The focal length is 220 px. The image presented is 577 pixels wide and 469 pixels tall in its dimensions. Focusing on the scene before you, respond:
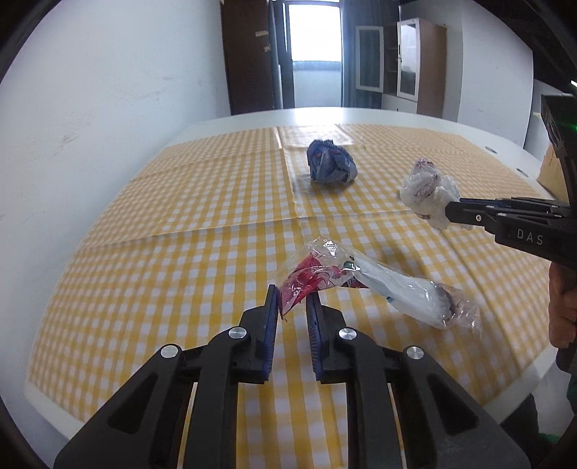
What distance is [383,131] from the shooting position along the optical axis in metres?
0.616

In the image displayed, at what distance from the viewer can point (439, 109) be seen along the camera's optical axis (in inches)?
72.30

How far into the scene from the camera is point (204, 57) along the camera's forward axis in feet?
3.568

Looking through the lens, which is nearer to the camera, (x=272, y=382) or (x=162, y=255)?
(x=272, y=382)

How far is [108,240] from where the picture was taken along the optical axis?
0.277 meters

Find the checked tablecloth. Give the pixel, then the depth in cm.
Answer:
(188, 224), 29.0 cm

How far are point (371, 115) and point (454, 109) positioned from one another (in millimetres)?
1933

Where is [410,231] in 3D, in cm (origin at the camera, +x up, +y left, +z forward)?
(0.9, -15.2, 25.3)

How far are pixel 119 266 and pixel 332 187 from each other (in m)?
0.339

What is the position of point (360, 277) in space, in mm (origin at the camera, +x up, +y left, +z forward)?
(-23, -40, 124)

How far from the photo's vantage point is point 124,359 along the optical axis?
0.141 metres

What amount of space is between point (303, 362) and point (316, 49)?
3824 millimetres

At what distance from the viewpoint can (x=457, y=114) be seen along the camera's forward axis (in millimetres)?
1644

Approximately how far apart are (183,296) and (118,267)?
13.1cm

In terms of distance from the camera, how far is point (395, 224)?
0.868ft

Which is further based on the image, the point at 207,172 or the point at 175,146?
the point at 175,146

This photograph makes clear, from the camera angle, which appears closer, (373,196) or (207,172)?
(373,196)

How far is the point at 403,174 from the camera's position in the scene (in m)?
0.374
